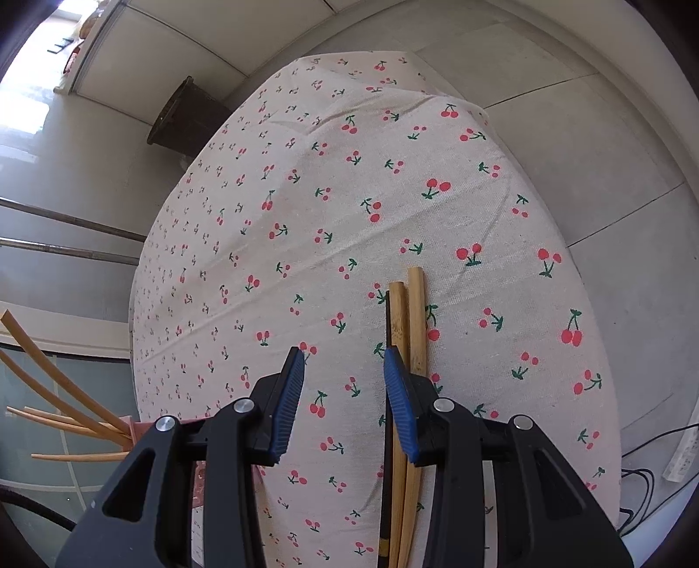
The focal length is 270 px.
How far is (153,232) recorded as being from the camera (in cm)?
38.8

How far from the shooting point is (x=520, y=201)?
0.115 meters

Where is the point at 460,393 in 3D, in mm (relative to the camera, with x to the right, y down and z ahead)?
(58, 52, 118)

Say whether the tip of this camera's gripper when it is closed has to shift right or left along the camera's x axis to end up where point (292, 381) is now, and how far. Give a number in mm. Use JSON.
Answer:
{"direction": "left", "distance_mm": 22}

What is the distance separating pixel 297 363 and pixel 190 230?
0.846 feet

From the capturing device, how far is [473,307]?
12.2 cm

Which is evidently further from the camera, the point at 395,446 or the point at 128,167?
the point at 128,167

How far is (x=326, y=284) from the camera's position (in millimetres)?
170

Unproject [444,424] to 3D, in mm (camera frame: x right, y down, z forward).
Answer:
(30, 41, 71)

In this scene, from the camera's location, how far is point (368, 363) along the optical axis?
147 mm

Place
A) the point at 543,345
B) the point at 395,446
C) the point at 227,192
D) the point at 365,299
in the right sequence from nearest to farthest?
the point at 543,345, the point at 395,446, the point at 365,299, the point at 227,192

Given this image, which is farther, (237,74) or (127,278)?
(237,74)

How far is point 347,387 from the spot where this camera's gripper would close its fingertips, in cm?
3.1

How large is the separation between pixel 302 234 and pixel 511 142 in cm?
41.3

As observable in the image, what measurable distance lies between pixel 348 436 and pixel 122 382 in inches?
21.24

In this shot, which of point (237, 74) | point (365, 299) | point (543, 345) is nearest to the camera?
point (543, 345)

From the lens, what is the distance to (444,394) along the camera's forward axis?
12.2 cm

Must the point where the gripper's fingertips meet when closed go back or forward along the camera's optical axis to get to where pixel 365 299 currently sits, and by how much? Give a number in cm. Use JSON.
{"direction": "forward", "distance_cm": 2.5}

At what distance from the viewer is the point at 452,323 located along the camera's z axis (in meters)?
0.127

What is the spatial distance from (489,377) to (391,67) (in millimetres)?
304

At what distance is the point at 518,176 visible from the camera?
12.0cm

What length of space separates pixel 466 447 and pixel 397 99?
21.3 centimetres

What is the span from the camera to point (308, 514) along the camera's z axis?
149 millimetres

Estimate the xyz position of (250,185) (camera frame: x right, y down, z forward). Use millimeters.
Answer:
(-87, -94, 223)

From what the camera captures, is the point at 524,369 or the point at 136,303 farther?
the point at 136,303

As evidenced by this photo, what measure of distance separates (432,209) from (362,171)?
5.9 cm

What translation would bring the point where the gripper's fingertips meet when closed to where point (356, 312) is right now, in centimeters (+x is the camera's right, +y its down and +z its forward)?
(0.6, -2.3, 2.7)
